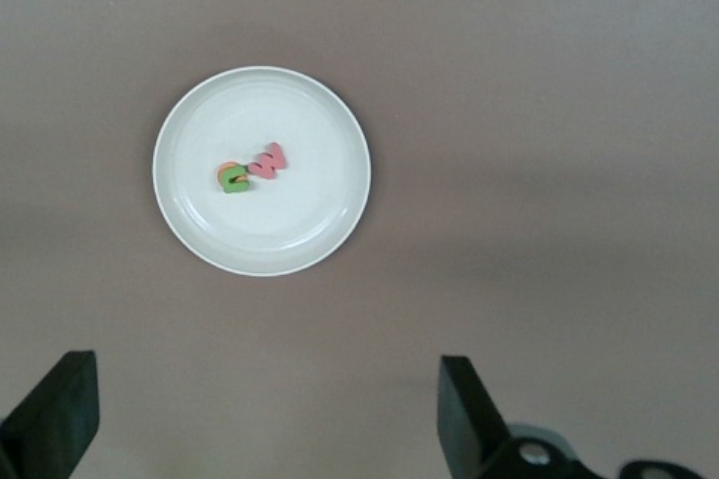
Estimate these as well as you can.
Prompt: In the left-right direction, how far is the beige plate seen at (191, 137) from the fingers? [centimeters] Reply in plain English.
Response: Laterally, the beige plate seen at (191, 137) lies away from the gripper tips by 9.6 cm to the left.

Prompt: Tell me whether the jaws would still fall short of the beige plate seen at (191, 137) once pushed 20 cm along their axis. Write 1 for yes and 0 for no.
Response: 1

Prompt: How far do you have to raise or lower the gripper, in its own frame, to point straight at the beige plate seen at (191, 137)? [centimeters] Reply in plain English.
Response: In the gripper frame, the vertical correction needed to align with the beige plate seen at (191, 137) is 3.4 cm up.

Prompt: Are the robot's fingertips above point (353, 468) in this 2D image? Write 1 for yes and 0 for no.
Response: 1.

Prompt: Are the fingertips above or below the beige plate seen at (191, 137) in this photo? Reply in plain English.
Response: The fingertips appear below the beige plate seen at (191, 137) in the photo.

